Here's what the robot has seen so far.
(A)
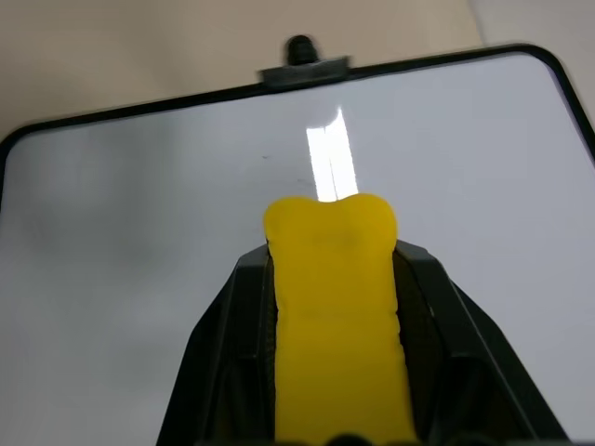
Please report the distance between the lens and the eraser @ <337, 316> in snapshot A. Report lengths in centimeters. 7.8
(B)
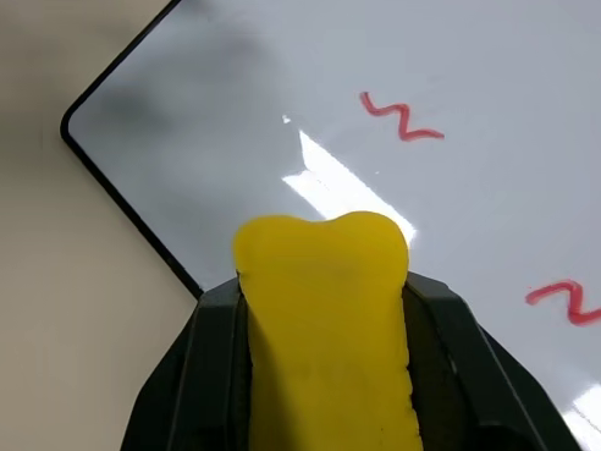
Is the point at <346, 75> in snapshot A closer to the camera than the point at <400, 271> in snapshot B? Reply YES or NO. NO.
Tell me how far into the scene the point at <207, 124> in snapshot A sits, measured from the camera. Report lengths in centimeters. 12.9
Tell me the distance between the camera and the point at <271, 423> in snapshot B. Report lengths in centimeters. 7.6
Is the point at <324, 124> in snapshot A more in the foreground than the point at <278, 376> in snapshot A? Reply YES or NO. NO.
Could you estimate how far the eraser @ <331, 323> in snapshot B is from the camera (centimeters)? 8.4
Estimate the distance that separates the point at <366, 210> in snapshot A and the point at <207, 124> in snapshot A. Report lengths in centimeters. 6.9
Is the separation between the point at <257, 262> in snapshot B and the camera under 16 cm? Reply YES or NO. YES.
